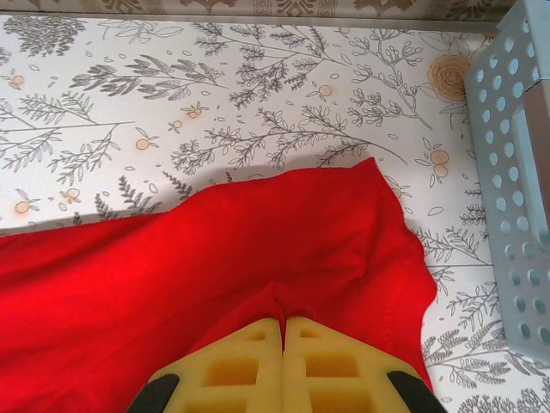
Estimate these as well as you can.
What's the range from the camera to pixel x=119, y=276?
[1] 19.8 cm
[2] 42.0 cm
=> 1
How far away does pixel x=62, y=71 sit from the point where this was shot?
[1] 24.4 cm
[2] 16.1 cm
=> 1
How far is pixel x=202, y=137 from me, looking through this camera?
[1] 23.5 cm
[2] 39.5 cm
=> 1
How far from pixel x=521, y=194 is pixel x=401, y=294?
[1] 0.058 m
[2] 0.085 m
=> 2
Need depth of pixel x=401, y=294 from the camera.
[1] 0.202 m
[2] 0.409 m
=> 1
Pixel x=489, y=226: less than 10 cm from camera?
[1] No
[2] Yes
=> 1
